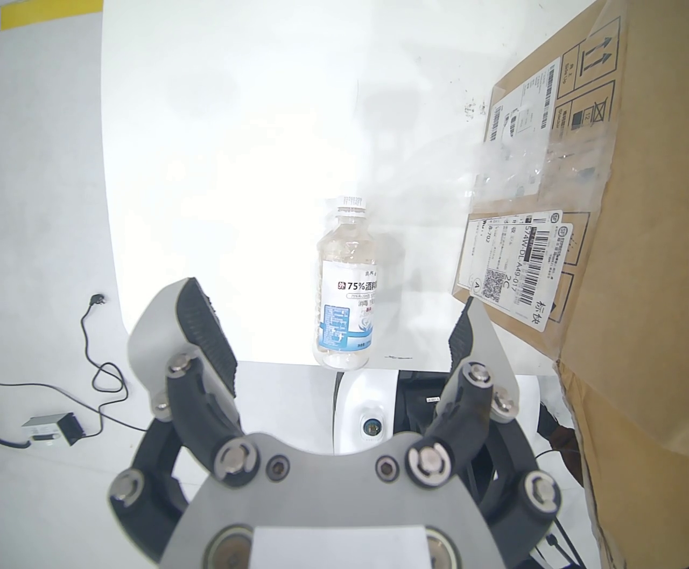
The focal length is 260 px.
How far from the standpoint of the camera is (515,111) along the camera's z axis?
0.716ft

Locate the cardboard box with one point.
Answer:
(618, 258)

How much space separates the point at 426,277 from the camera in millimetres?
309

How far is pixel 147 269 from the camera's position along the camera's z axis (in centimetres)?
30.7

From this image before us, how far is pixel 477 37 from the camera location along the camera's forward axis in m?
0.25

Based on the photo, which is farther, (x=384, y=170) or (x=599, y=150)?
(x=384, y=170)

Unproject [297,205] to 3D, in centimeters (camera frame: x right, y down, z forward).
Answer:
(-4.1, -9.4, 29.2)

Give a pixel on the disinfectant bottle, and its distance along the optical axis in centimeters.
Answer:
(345, 301), 24.9 centimeters

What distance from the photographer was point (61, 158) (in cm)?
81.5

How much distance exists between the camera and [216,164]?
0.917ft

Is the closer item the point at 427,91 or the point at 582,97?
the point at 582,97

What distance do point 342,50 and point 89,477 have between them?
187.1 cm

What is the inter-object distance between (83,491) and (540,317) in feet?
6.45

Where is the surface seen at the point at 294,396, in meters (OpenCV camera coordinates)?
(-0.162, 0.441, 1.035)

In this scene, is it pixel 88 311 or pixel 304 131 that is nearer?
pixel 304 131

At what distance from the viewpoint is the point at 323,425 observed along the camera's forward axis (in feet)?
3.47

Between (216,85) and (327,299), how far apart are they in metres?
0.25

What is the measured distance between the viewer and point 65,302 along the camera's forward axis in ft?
3.06

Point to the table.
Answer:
(241, 134)

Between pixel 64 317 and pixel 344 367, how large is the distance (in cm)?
127.5
